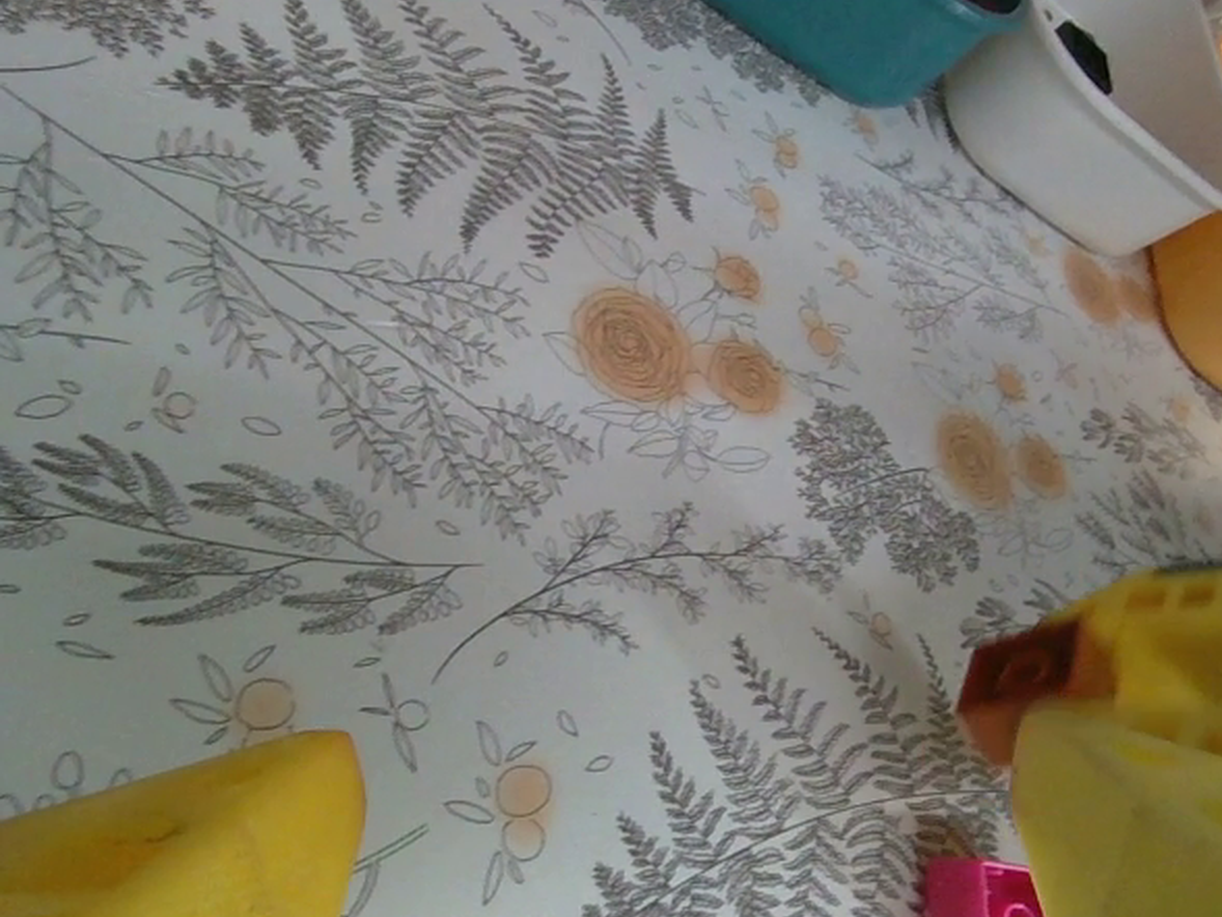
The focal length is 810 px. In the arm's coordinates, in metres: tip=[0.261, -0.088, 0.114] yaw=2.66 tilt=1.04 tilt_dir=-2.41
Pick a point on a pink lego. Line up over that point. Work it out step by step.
Pink lego: at (992, 913)
Going straight down, the gripper lands at: (446, 823)
Gap right in the picture: about 0.142 m
Gap up in the picture: about -0.019 m
Picture right, in the arm's axes = (cos(yaw), sin(yaw)) = (cos(2.66), sin(2.66)) = (-0.886, 0.463)
Picture up, in the arm's axes = (-sin(yaw), cos(yaw)) = (-0.463, -0.886)
Move = gap right * picture right + gap up * picture up = 0.142 * (-0.886, 0.463) + (-0.019) * (-0.463, -0.886) = (-0.117, 0.083) m
New position = tip + move = (0.261, -0.088) + (-0.117, 0.083) = (0.144, -0.005) m
Distance to move = sqrt((-0.117)^2 + 0.083^2) = 0.143 m
Already lined up (within 0.02 m)? 0.143 >= 0.02, so no
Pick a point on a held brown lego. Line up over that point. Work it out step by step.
Held brown lego: at (1028, 685)
Going straight down, the gripper lands at: (446, 823)
Gap right in the picture: about 0.132 m
Gap up in the picture: about 0.032 m
Picture right, in the arm's axes = (cos(yaw), sin(yaw)) = (cos(2.66), sin(2.66)) = (-0.886, 0.463)
Picture up, in the arm's axes = (-sin(yaw), cos(yaw)) = (-0.463, -0.886)
Move = gap right * picture right + gap up * picture up = 0.132 * (-0.886, 0.463) + 0.032 * (-0.463, -0.886) = (-0.132, 0.033) m
New position = tip + move = (0.261, -0.088) + (-0.132, 0.033) = (0.129, -0.055) m
Distance to move = sqrt((-0.132)^2 + 0.033^2) = 0.136 m
Already lined up (within 0.02 m)? 0.136 >= 0.02, so no
